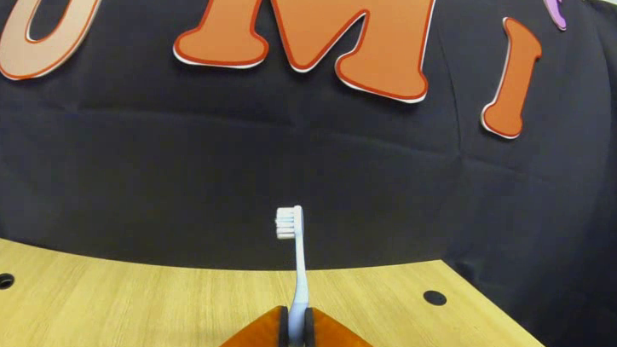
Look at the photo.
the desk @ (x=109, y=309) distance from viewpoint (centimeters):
29.7
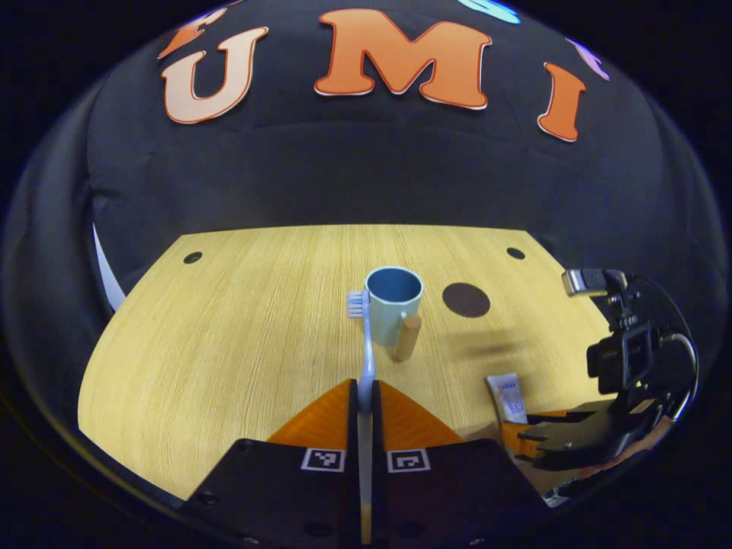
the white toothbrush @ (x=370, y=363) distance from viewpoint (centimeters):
15.6
